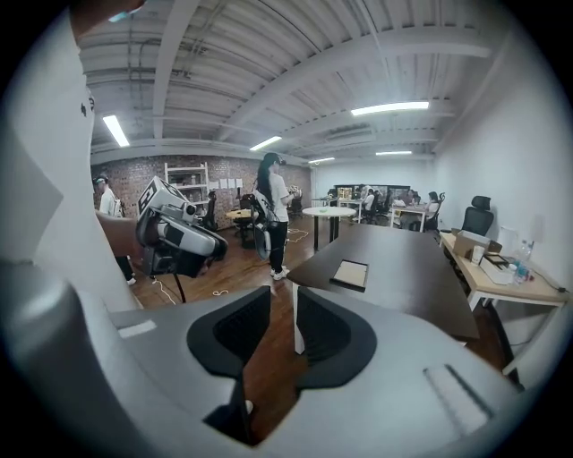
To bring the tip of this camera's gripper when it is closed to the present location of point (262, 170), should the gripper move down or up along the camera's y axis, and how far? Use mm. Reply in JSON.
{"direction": "up", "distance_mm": 611}

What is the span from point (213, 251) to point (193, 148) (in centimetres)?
347.3

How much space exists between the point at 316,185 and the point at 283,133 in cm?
280.3

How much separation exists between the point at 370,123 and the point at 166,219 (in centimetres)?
383.9

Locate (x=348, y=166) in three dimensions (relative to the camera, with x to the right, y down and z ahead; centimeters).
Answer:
(231.5, -228.0, 459.2)

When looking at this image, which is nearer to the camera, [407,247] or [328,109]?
[407,247]

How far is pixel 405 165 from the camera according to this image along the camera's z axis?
11.056 ft

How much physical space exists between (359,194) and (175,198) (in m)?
4.698

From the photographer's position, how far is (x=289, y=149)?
4170 millimetres

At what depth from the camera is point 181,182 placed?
212.2 cm

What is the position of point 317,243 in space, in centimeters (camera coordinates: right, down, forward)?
(53.0, 28.7, 232.7)

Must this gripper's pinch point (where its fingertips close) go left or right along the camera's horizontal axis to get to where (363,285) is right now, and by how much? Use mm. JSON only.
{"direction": "right", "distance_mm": 290}

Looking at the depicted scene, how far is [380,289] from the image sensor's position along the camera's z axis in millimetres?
412

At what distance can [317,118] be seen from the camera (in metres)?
2.445

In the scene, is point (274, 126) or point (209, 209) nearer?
point (209, 209)

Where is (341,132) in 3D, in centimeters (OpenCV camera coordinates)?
(138.9, -241.6, 291.2)

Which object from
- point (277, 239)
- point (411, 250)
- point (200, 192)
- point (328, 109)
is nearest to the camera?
point (411, 250)

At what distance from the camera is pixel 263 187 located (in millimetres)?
1258

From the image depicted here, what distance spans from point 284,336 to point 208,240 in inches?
39.70

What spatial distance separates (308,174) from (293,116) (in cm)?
299.7

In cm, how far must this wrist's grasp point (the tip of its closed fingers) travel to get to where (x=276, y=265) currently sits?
140.9

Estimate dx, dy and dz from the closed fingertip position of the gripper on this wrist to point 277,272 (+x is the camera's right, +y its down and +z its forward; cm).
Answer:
(-10.6, 45.8, 138.3)

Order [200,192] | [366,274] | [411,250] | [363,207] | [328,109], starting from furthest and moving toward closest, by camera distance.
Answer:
[363,207], [200,192], [328,109], [411,250], [366,274]

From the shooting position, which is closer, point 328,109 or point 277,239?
point 277,239

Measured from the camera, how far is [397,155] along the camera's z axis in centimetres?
335.3

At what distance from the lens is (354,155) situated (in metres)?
4.083

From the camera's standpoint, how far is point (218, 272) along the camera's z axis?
1.560m
